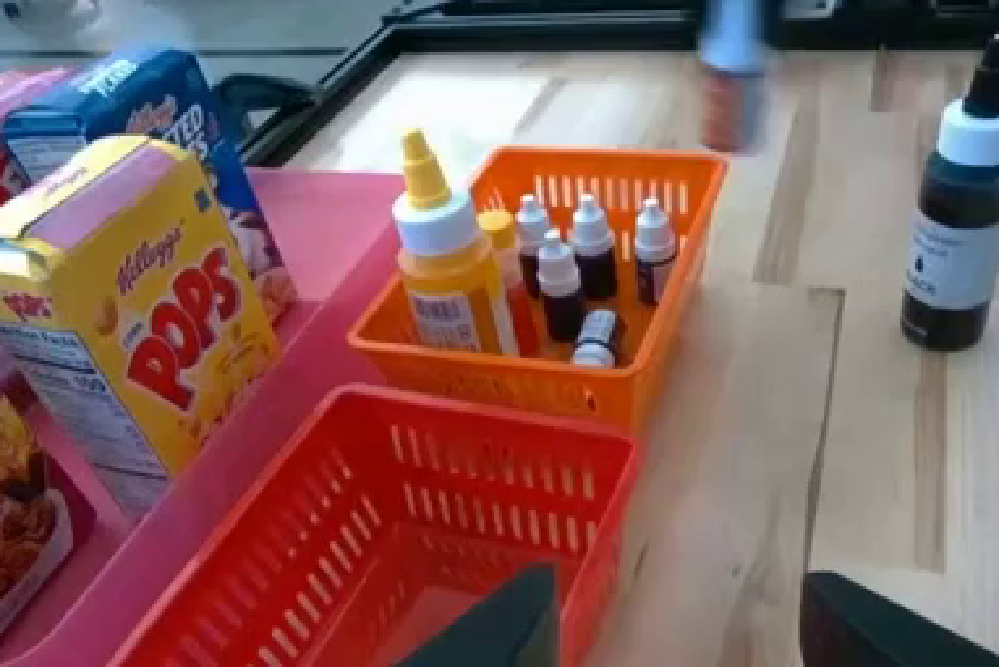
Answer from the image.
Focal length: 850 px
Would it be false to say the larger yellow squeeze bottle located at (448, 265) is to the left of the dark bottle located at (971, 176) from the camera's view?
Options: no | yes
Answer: no
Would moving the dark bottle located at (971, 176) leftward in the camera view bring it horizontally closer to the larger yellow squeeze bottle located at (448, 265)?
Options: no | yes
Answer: yes
